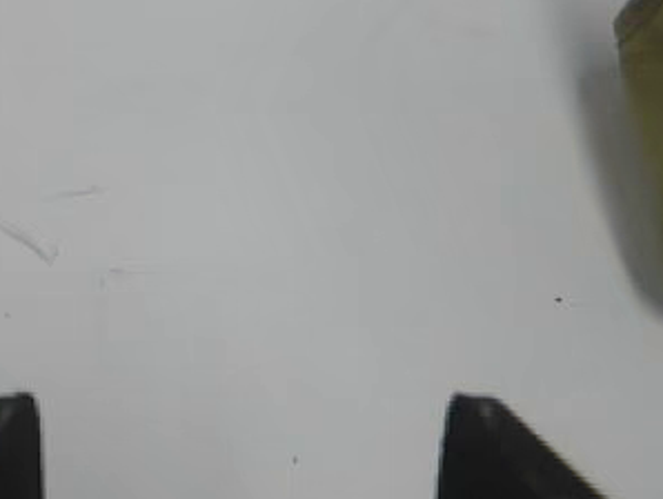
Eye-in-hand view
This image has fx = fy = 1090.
Question: does the camera sit more than 30 centimetres from the spot at pixel (561, 165)
Yes or no?
Answer: Yes.

Question: Estimate the camera's range to the spot at pixel (281, 25). Measure in centimetres.
Answer: 49.0 centimetres.

Question: What's the range from the camera to the spot at pixel (612, 315) in centimetres?
Answer: 39.9 centimetres.

Question: Where along the depth axis is the spot at pixel (539, 228), counting from the camera in centimetres?
Answer: 42.3 centimetres.

Question: How far back from the lens is the spot at pixel (368, 259) in centimetres?
Answer: 40.8 centimetres.

Question: How far away from the viewer does the spot at pixel (99, 453) sit in centimetres?
Answer: 35.0 centimetres.

Question: Roughly how far is the spot at pixel (386, 495) from the spot at pixel (612, 315) in the actual scene in centimetres?
Answer: 11.0 centimetres.

